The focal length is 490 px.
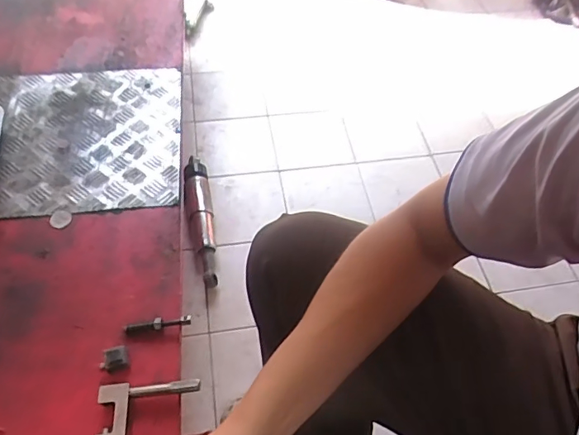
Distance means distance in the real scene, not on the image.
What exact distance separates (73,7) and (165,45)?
28.8cm

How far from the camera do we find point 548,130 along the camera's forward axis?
307 millimetres

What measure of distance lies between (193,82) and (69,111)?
383 mm

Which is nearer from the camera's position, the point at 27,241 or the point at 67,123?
the point at 27,241

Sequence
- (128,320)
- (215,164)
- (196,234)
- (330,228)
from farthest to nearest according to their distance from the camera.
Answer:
(215,164), (196,234), (128,320), (330,228)

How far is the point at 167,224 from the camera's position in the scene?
89.6 cm

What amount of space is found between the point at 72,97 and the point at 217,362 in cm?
63.6

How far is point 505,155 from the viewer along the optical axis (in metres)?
0.36

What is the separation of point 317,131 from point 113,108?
1.926ft

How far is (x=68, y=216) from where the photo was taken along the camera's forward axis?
88.3cm

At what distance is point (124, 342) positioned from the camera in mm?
752

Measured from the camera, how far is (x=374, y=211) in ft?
3.76

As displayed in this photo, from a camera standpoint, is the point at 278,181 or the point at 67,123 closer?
the point at 67,123

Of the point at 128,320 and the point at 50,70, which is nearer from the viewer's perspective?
the point at 128,320

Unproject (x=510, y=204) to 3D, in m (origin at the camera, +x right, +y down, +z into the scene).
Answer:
(0.154, -0.009, 0.339)

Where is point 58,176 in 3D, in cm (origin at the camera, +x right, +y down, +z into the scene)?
(-44.0, -7.8, 92.6)

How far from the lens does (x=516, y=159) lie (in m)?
0.34

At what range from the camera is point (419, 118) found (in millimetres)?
1565

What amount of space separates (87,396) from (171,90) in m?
0.64

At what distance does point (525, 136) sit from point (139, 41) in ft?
3.35

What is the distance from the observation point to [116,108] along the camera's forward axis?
1032 millimetres

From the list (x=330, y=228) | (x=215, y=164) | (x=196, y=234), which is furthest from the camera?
(x=215, y=164)

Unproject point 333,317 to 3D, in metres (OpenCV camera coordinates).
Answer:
(0.037, 0.085, 0.414)
